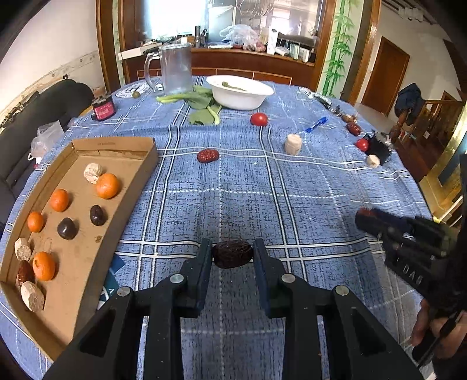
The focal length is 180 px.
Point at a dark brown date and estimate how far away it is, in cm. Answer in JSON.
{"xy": [232, 252], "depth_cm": 11.2}
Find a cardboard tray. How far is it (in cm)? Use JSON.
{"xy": [125, 204], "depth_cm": 16.8}
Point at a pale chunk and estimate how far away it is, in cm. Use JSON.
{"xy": [292, 144], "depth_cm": 26.1}
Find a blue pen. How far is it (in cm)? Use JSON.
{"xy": [319, 123], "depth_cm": 35.8}
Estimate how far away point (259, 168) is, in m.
0.250
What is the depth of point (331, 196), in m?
0.228
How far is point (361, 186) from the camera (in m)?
0.248
